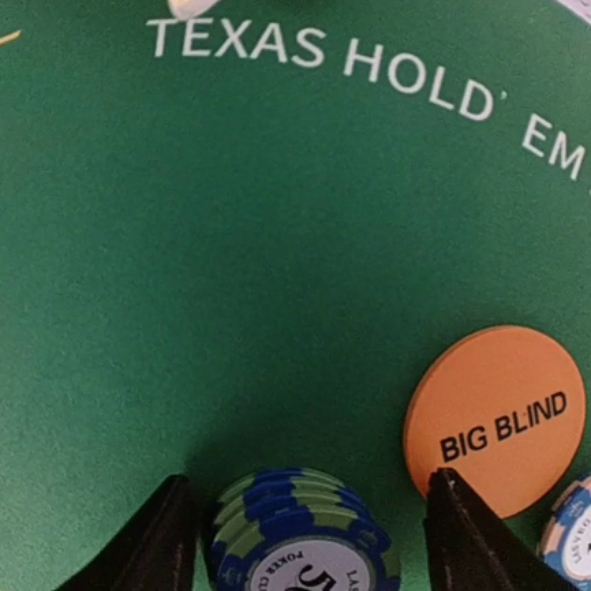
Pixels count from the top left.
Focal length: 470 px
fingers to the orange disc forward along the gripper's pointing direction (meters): 0.012
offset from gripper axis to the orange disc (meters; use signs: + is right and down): [+0.043, -0.012]
